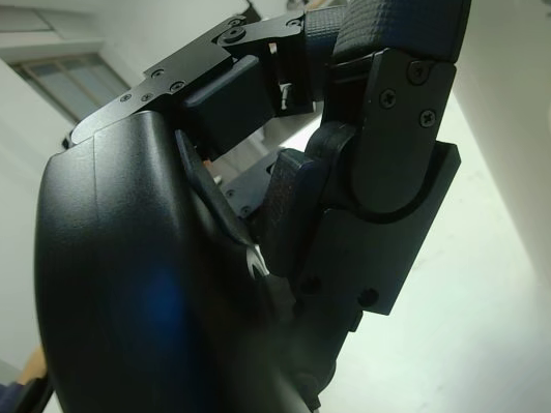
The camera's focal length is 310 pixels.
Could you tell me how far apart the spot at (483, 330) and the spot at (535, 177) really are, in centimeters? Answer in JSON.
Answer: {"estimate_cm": 10.8}
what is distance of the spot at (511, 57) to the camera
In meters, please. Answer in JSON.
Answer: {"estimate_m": 0.079}
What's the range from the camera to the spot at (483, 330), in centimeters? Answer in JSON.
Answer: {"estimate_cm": 17.2}
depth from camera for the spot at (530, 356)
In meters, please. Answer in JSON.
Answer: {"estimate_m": 0.149}
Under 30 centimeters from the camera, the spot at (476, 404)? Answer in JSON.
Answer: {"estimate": true}
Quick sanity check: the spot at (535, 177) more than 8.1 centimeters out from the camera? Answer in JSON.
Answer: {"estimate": true}
